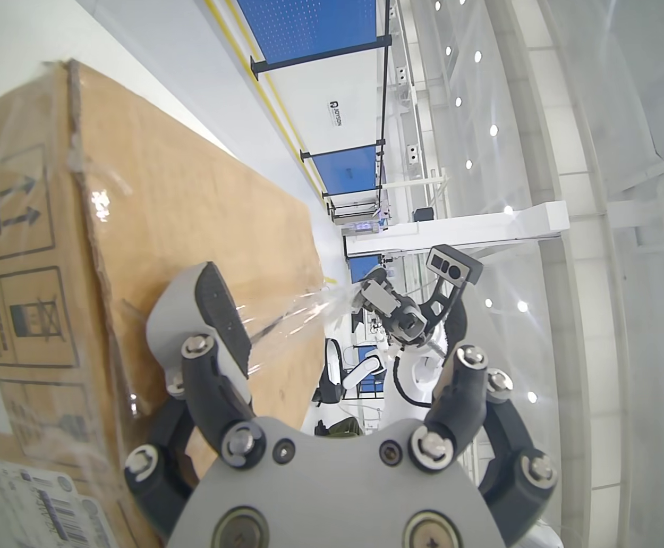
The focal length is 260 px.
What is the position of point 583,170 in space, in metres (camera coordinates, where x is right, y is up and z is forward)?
(5.886, 2.432, 5.444)

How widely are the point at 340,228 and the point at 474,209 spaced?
14.284ft

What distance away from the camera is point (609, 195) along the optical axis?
181.92 inches

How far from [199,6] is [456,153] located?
26.598 ft

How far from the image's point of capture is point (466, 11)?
6.561 m

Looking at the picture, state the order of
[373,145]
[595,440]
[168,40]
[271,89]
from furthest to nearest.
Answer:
[595,440] > [373,145] > [271,89] > [168,40]

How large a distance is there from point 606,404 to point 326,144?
6.865 metres

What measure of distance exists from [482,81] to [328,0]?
771.0 centimetres

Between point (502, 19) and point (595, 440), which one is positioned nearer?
point (595, 440)

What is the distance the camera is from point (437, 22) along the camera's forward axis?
682.4cm

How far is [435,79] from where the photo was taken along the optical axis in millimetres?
7344

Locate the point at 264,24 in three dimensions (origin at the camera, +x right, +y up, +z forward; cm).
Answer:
(-50.5, 184.0, 176.9)

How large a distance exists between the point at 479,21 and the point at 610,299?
26.003 ft

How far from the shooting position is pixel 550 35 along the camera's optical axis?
5595mm

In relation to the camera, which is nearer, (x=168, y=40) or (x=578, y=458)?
(x=168, y=40)

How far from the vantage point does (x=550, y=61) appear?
551.0 centimetres

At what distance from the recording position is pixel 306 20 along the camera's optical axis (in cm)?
175.0

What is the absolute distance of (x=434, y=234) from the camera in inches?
268.32

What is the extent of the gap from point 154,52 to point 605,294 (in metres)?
7.377

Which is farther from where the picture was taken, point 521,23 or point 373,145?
point 521,23

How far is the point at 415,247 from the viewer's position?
22.782 feet

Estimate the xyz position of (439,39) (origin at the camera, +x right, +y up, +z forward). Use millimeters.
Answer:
(3156, 6934, 7024)

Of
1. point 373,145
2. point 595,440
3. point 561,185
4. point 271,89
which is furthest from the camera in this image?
point 561,185
